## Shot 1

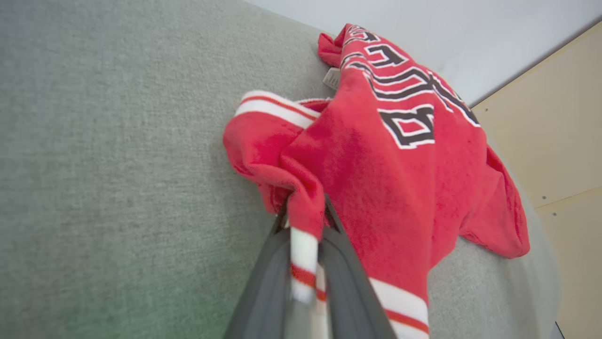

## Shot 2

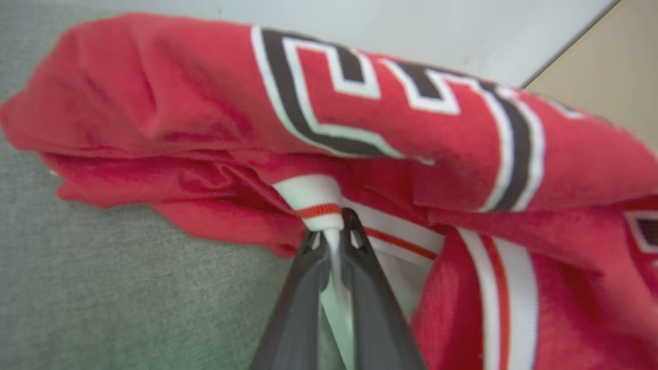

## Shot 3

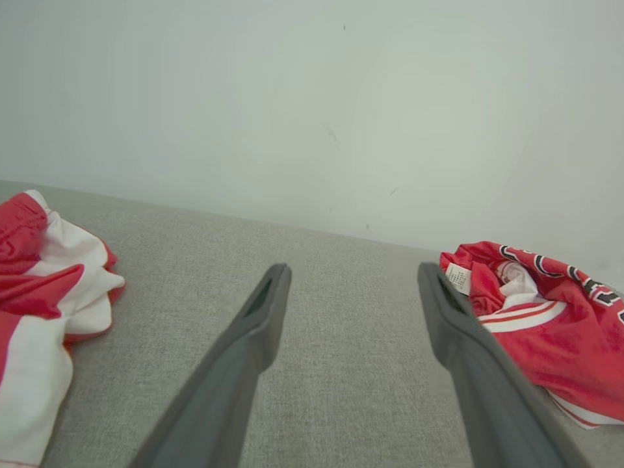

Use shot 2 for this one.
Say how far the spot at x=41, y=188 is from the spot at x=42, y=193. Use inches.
0.1 inches
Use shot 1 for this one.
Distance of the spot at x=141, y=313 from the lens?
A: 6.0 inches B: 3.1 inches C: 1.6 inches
B: 3.1 inches
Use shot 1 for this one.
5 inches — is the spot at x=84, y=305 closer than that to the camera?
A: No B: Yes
B: Yes
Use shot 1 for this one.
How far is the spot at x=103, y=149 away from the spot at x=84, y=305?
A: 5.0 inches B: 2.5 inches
B: 2.5 inches
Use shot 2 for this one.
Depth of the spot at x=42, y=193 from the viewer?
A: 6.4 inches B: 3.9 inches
B: 3.9 inches
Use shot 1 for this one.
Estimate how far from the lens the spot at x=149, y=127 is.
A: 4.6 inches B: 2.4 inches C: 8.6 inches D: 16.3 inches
A: 4.6 inches
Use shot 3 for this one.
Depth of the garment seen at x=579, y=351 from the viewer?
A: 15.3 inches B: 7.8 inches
B: 7.8 inches
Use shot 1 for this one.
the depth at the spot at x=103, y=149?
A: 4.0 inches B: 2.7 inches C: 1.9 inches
A: 4.0 inches
